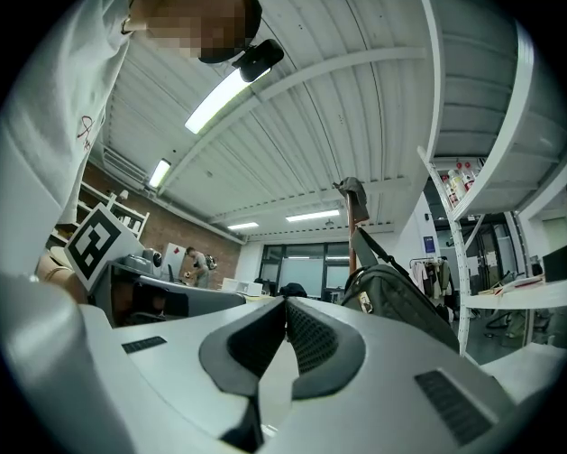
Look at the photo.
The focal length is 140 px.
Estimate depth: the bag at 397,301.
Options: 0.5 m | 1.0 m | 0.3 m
0.3 m
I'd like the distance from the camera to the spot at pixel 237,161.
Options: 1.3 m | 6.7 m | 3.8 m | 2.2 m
2.2 m
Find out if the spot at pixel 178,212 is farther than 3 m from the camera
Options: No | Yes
Yes
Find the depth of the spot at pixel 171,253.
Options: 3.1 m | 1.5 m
3.1 m
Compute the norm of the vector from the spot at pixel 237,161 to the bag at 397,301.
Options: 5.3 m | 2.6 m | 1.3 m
2.6 m
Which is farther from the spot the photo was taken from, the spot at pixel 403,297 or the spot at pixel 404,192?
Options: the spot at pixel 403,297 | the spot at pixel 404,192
the spot at pixel 404,192
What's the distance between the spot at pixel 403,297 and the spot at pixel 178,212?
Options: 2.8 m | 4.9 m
4.9 m
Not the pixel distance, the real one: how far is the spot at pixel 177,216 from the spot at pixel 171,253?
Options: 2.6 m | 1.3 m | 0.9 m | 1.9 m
1.3 m
